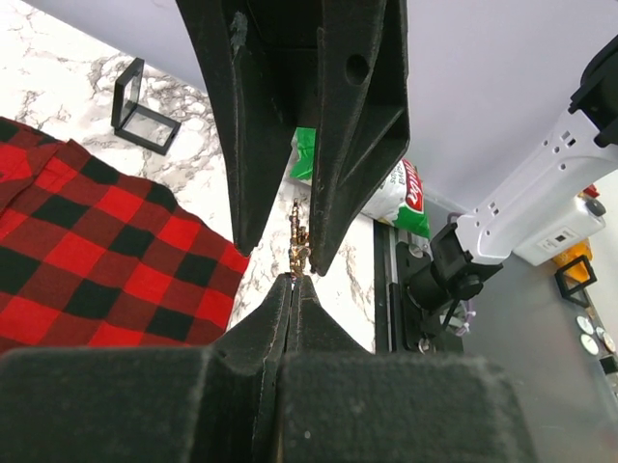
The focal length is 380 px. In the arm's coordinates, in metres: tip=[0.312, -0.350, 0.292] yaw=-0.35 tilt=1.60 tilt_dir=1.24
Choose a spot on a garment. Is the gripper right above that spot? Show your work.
Garment: at (108, 264)
Spot straight below the gripper: (295, 283)
Error right in the image ≈ -0.099 m
Error up in the image ≈ 0.152 m
Image right, in the arm's axes = (cos(yaw), sin(yaw)) = (cos(-0.35), sin(-0.35)) = (0.939, -0.343)
Image up, in the arm's axes = (-sin(yaw), cos(yaw)) = (0.343, 0.939)
Move = error right * image right + error up * image up = -0.099 * (0.939, -0.343) + 0.152 * (0.343, 0.939) = (-0.041, 0.177) m
New position = tip + move = (0.312, -0.350) + (-0.041, 0.177) = (0.271, -0.173) m
Length of the move = sqrt((-0.041)^2 + 0.177^2) = 0.182 m
Lined up (within 0.02 m)? 0.182 >= 0.02, so no
